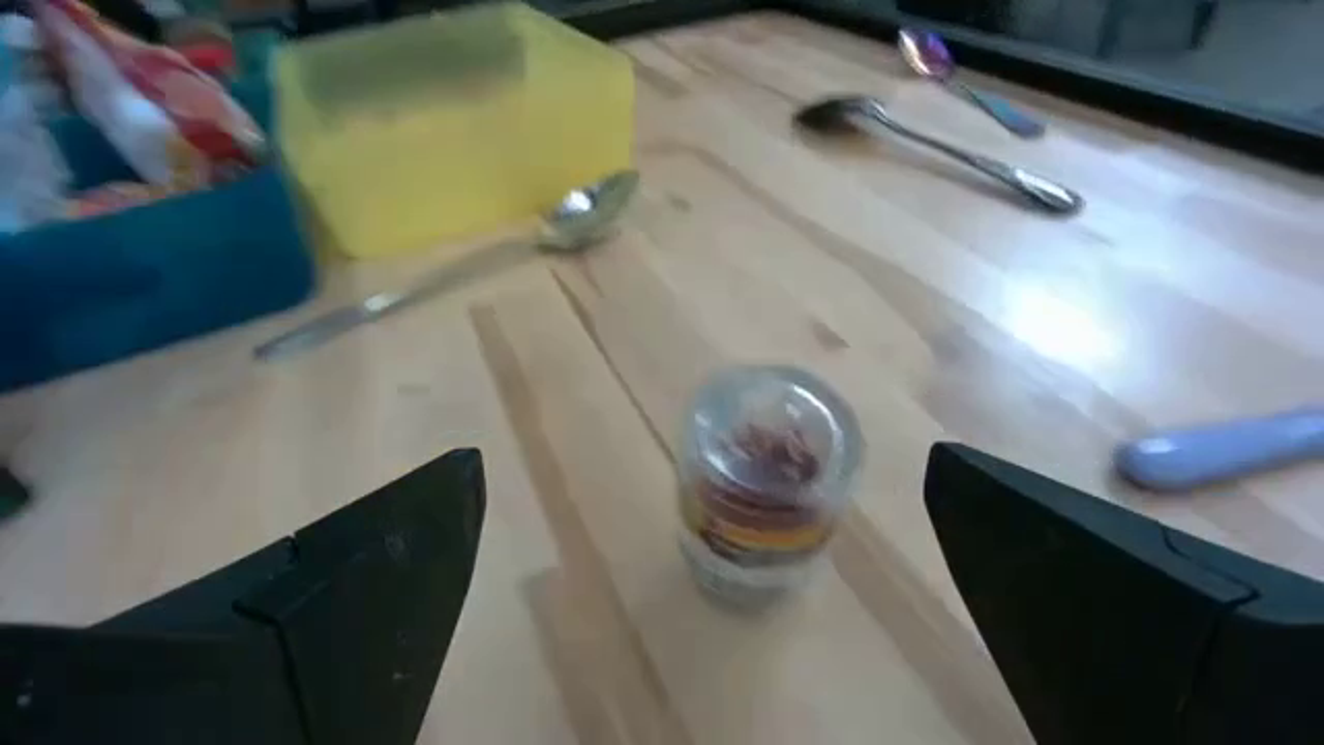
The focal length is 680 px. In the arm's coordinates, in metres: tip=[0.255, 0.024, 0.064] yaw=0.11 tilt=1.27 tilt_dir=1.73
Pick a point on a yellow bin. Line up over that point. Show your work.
Yellow bin: pixel (458, 112)
Going straight down, the gripper lands at: (758, 726)
Offset right in the image ≈ -0.113 m
Offset up in the image ≈ 0.269 m
Image right, in the arm's axes = (cos(yaw), sin(yaw)) = (cos(0.11), sin(0.11)) = (0.994, 0.110)
Image up, in the arm's axes = (-sin(yaw), cos(yaw)) = (-0.110, 0.994)
Move = offset right × image right + offset up × image up = -0.113 × (0.994, 0.110) + 0.269 × (-0.110, 0.994) = (-0.142, 0.255) m
Target = tip + move = (0.255, 0.024) + (-0.142, 0.255) = (0.113, 0.279) m
Length of the move = √((-0.142)² + 0.255²) = 0.292 m
Lined up already (within 0.02 m)? 0.292 ≥ 0.02, so no
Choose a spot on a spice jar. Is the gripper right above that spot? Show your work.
Spice jar: pixel (774, 443)
Going straight down, the gripper lands at: (758, 726)
Offset right in the image ≈ 0.012 m
Offset up in the image ≈ 0.039 m
Image right, in the arm's axes = (cos(yaw), sin(yaw)) = (cos(0.11), sin(0.11)) = (0.994, 0.110)
Image up, in the arm's axes = (-sin(yaw), cos(yaw)) = (-0.110, 0.994)
Move = offset right × image right + offset up × image up = 0.012 × (0.994, 0.110) + 0.039 × (-0.110, 0.994) = (0.008, 0.040) m
Target = tip + move = (0.255, 0.024) + (0.008, 0.040) = (0.263, 0.064) m
Length of the move = √(0.008² + 0.040²) = 0.041 m
Lined up (within 0.02 m)? 0.041 ≥ 0.02, so no
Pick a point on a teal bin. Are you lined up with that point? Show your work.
Teal bin: pixel (149, 276)
Going straight down, the gripper lands at: (758, 726)
Offset right in the image ≈ -0.240 m
Offset up in the image ≈ 0.179 m
Image right, in the arm's axes = (cos(yaw), sin(yaw)) = (cos(0.11), sin(0.11)) = (0.994, 0.110)
Image up, in the arm's axes = (-sin(yaw), cos(yaw)) = (-0.110, 0.994)
Move = offset right × image right + offset up × image up = -0.240 × (0.994, 0.110) + 0.179 × (-0.110, 0.994) = (-0.258, 0.152) m
Target = tip + move = (0.255, 0.024) + (-0.258, 0.152) = (-0.003, 0.176) m
Length of the move = √((-0.258)² + 0.152²) = 0.299 m
Lined up (within 0.02 m)? 0.299 ≥ 0.02, so no
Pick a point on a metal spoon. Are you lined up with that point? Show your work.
Metal spoon: pixel (838, 114)
Going straight down, the gripper lands at: (758, 726)
Offset right in the image ≈ 0.099 m
Offset up in the image ≈ 0.386 m
Image right, in the arm's axes = (cos(yaw), sin(yaw)) = (cos(0.11), sin(0.11)) = (0.994, 0.110)
Image up, in the arm's axes = (-sin(yaw), cos(yaw)) = (-0.110, 0.994)
Move = offset right × image right + offset up × image up = 0.099 × (0.994, 0.110) + 0.386 × (-0.110, 0.994) = (0.056, 0.395) m
Target = tip + move = (0.255, 0.024) + (0.056, 0.395) = (0.311, 0.419) m
Length of the move = √(0.056² + 0.395²) = 0.399 m
Lined up (within 0.02 m)? 0.399 ≥ 0.02, so no
